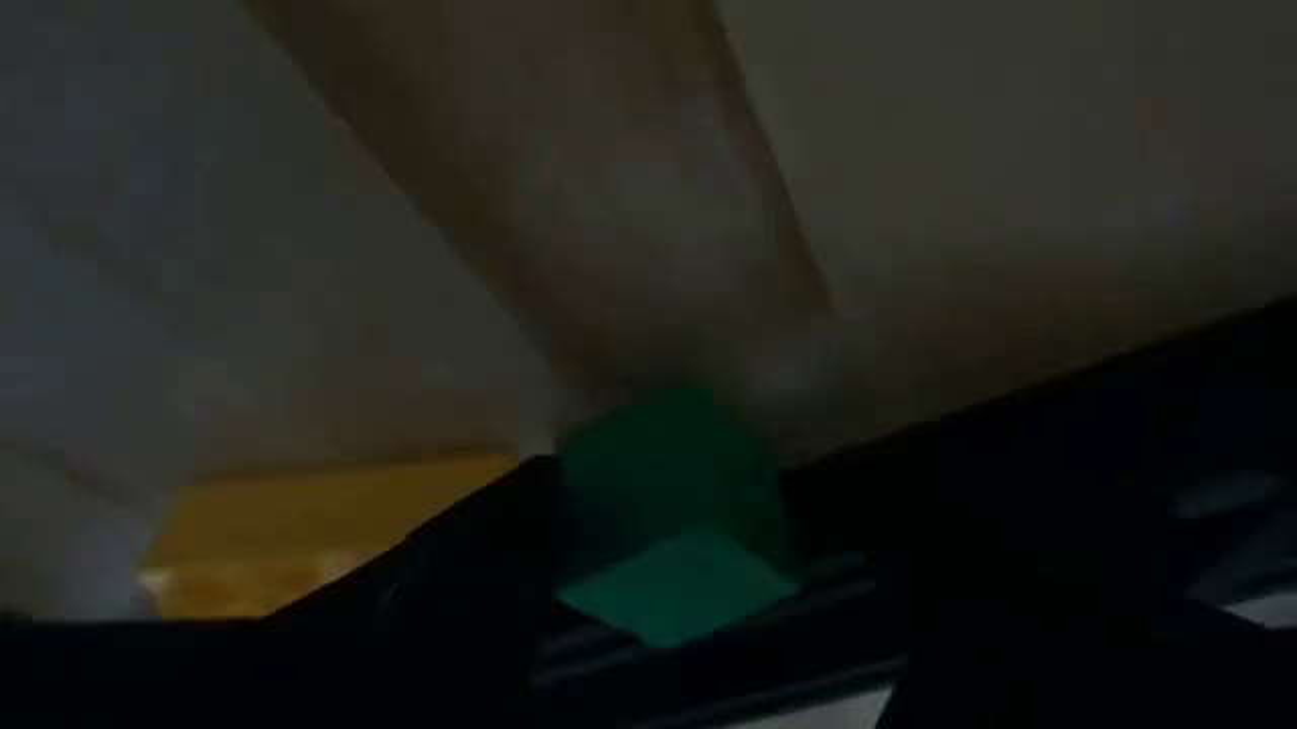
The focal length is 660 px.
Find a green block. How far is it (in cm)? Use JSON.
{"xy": [677, 565], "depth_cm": 10.3}
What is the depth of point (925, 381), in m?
0.120
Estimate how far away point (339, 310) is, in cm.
10.2
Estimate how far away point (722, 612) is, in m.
0.114
